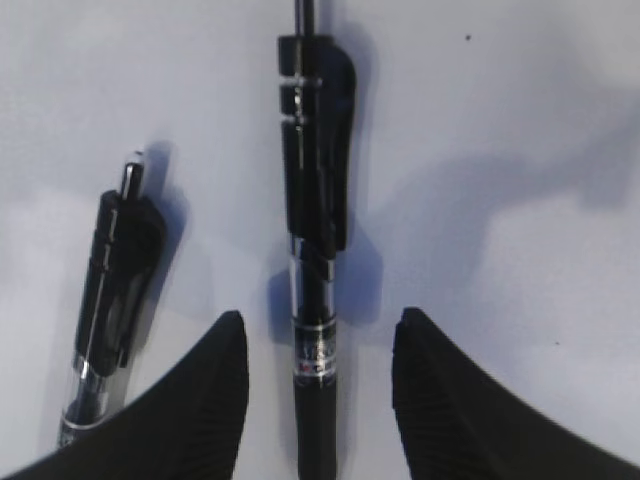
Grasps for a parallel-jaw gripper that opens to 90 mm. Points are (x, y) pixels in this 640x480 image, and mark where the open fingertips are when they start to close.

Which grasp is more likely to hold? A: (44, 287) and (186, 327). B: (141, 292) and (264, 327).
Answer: A

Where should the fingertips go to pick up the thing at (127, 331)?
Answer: [[23, 271], [195, 361]]

